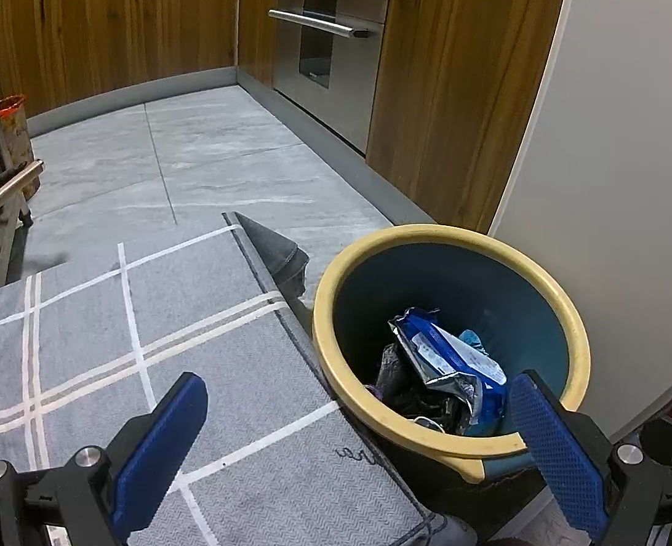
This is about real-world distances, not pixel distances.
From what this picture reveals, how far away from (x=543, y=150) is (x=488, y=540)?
486 millimetres

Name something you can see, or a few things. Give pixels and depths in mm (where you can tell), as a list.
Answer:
- white fridge wall (671,117)
- grey checked cloth (117,363): 291 mm

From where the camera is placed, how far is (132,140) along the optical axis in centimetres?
112.9

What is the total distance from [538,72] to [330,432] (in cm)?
49.6

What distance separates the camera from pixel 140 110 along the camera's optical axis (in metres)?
1.337

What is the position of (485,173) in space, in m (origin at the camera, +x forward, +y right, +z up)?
(0.554, 0.237, 0.159)

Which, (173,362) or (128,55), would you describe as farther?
(128,55)

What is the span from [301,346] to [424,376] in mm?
140

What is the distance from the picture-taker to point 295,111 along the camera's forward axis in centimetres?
112.0

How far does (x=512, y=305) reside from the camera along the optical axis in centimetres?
39.6

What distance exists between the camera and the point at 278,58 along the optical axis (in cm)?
110.1

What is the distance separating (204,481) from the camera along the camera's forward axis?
0.747ft

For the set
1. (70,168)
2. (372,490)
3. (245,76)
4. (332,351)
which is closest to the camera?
(372,490)

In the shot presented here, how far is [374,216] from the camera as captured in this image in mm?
873

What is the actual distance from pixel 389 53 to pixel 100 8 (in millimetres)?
1270

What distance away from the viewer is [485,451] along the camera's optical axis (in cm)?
22.2

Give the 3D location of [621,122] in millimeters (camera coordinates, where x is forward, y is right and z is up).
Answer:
(250, 257, 138)

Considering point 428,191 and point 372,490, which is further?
point 428,191
